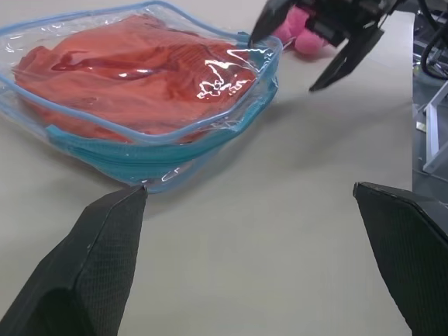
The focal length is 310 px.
(1) Report the depth value at pixel 116,177.
[A] 17.9 cm
[B] 26.0 cm
Solution: A
(2) Tell me the distance from the viewpoint to pixel 239,75.
[A] 7.8 cm
[B] 24.4 cm
[C] 4.4 cm
[D] 13.8 cm
Solution: B
(3) What is the depth value of pixel 388,213?
[A] 17.6 cm
[B] 8.2 cm
[C] 37.8 cm
[D] 3.8 cm
Solution: B
(4) What is the distance between the pouch at 226,129 and pixel 388,213, measured point to point?
[A] 12.6 cm
[B] 8.6 cm
[C] 5.8 cm
[D] 4.0 cm
Solution: A
